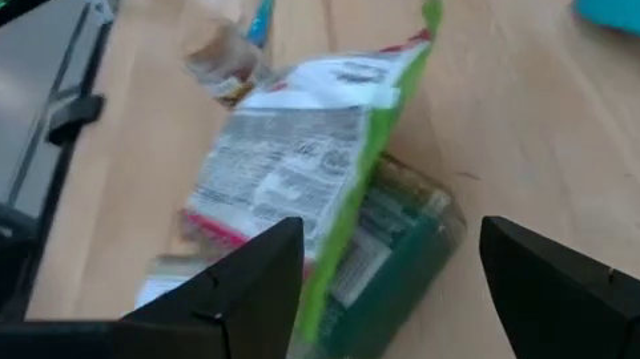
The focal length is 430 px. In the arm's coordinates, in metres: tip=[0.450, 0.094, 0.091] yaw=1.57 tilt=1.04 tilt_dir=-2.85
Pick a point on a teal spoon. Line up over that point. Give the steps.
Teal spoon: at (627, 1)
Going straight down, the gripper lands at: (465, 314)
Offset right in the image ≈ 0.096 m
Offset up in the image ≈ 0.124 m
Image right, in the arm's axes = (cos(yaw), sin(yaw)) = (cos(1.57), sin(1.57)) = (0.001, 1.000)
Image up, in the arm's axes = (-sin(yaw), cos(yaw)) = (-1.000, 0.001)
Move = offset right × image right + offset up × image up = 0.096 × (0.001, 1.000) + 0.124 × (-1.000, 0.001) = (-0.124, 0.096) m
New position = tip + move = (0.450, 0.094) + (-0.124, 0.096) = (0.326, 0.190) m
Distance to move = √((-0.124)² + 0.096²) = 0.157 m
Already lined up (within 0.02 m)? 0.157 ≥ 0.02, so no
